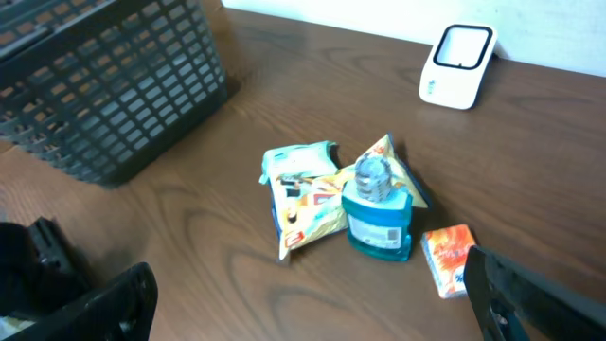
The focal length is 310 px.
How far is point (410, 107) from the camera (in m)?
0.534
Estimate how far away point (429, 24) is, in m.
0.604
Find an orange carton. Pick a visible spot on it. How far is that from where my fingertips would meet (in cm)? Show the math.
Where the fingertips would meet: pixel (299, 282), depth ≈ 9.5 cm
Orange carton: pixel (447, 242), depth ≈ 35.1 cm
Ahead = object depth − fingertip depth = 35.1 − 9.5 = 25.6 cm
Right of the fingertips ≈ 16.9 cm
Down from the fingertips ≈ 5.0 cm
Straight-line distance = √(ahead² + right² + down²) = √(25.6² + 16.9² + 5.0²) = 31.1 cm
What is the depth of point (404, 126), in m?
0.510
